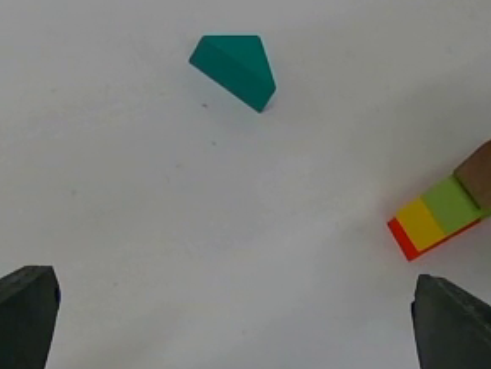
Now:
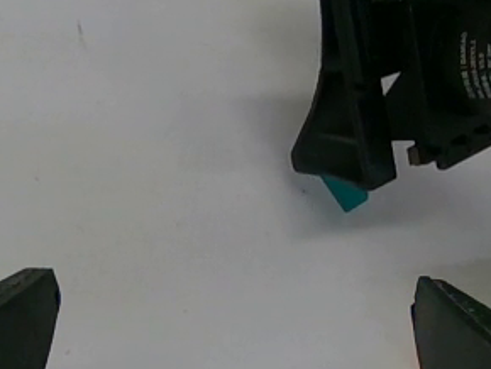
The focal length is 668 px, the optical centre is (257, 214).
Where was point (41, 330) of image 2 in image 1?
on the gripper
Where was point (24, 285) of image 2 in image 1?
on the gripper
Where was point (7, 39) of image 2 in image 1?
out of view
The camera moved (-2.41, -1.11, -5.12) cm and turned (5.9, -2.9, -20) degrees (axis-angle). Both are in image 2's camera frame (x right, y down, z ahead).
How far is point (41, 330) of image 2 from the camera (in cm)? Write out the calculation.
Match in image 1: it moves with the camera, so can't triangulate
Depth by eye ≈ 14.2 cm
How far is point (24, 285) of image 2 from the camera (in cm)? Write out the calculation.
Match in image 1: it moves with the camera, so can't triangulate
Depth by eye ≈ 13.2 cm
